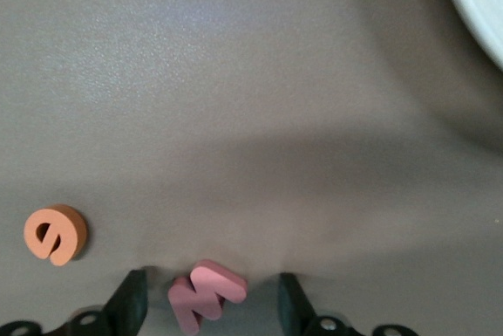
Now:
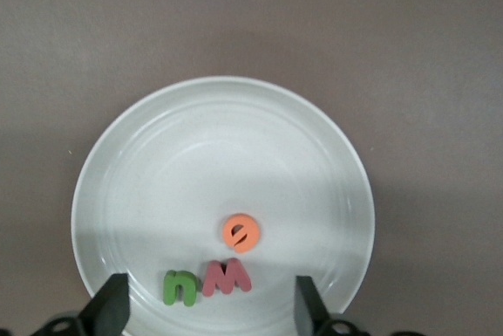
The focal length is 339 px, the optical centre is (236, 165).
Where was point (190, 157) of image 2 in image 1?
out of view
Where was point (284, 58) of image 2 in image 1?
out of view
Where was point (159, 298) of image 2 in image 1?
out of view
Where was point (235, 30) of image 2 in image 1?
out of view
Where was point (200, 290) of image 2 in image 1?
out of view
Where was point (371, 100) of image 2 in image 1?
out of view
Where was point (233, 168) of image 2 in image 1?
out of view
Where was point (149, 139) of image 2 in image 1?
out of view
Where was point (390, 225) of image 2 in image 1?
out of view
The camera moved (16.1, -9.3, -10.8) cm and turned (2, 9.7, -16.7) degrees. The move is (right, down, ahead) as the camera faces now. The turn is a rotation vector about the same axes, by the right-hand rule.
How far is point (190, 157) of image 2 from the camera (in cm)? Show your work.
In image 1: out of view, so can't triangulate
Depth ≈ 23.1 cm
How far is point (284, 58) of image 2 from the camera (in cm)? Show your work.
In image 1: out of view, so can't triangulate
Depth ≈ 23.2 cm
